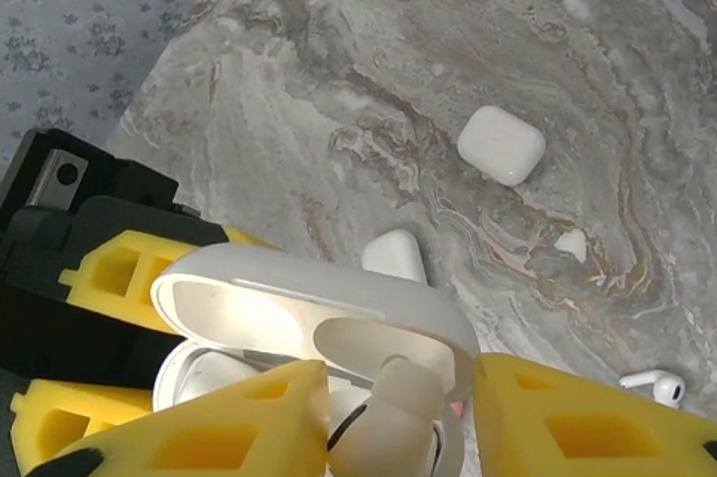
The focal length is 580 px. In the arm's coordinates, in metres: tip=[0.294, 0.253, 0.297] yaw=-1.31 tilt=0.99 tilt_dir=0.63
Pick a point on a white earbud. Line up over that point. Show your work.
White earbud: pixel (668, 385)
Going straight down, the gripper lands at: (408, 385)
Gap right in the picture ≈ 0.016 m
Gap up in the picture ≈ 0.017 m
Picture right, in the arm's axes = (cos(yaw), sin(yaw)) = (cos(-1.31), sin(-1.31)) = (0.258, -0.966)
Picture up, in the arm's axes = (-sin(yaw), cos(yaw)) = (0.966, 0.258)
Move = gap right · picture right + gap up · picture up = 0.016 · (0.258, -0.966) + 0.017 · (0.966, 0.258) = (0.021, -0.011) m
New position = tip + move = (0.294, 0.253) + (0.021, -0.011) = (0.315, 0.242) m
Distance to move = √(0.021² + (-0.011)²) = 0.024 m
Lined up before moving (within 0.02 m)? 0.024 ≥ 0.02, so no
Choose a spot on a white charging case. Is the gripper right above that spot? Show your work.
White charging case: pixel (238, 300)
Going straight down, the gripper lands at: (408, 385)
Gap right in the picture ≈ -0.025 m
Gap up in the picture ≈ 0.014 m
Picture right, in the arm's axes = (cos(yaw), sin(yaw)) = (cos(-1.31), sin(-1.31)) = (0.258, -0.966)
Picture up, in the arm's axes = (-sin(yaw), cos(yaw)) = (0.966, 0.258)
Move = gap right · picture right + gap up · picture up = -0.025 · (0.258, -0.966) + 0.014 · (0.966, 0.258) = (0.007, 0.028) m
New position = tip + move = (0.294, 0.253) + (0.007, 0.028) = (0.301, 0.281) m
Distance to move = √(0.007² + 0.028²) = 0.029 m
Lined up (within 0.02 m)? 0.029 ≥ 0.02, so no
